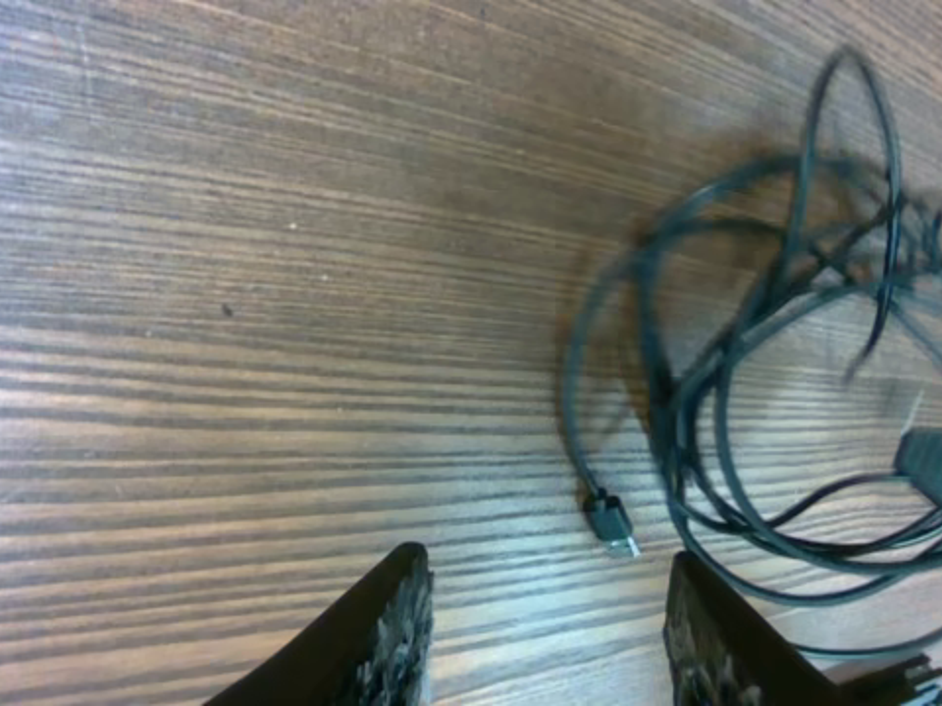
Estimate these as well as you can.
TCP approach offset of the black USB plug seen at (605,510): 121mm
end effector lateral offset to the black USB plug seen at (605,510): right by 19mm
